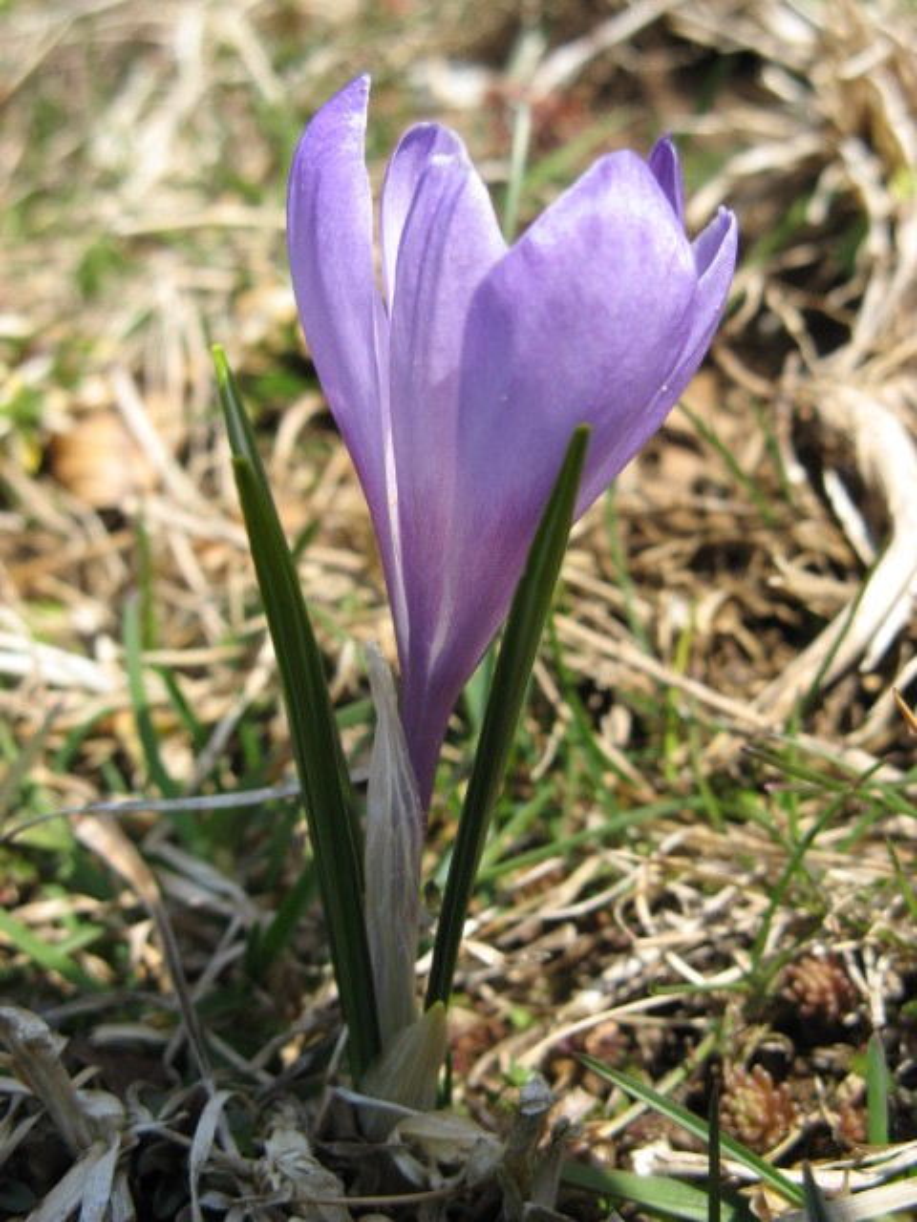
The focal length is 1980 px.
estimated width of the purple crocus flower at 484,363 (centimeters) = 2.8
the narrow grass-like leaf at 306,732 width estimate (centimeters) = 0.3
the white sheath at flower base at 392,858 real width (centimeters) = 0.4
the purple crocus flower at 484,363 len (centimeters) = 4.9
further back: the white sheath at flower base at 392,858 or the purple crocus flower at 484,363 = white sheath at flower base
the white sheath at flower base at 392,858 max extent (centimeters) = 3.3
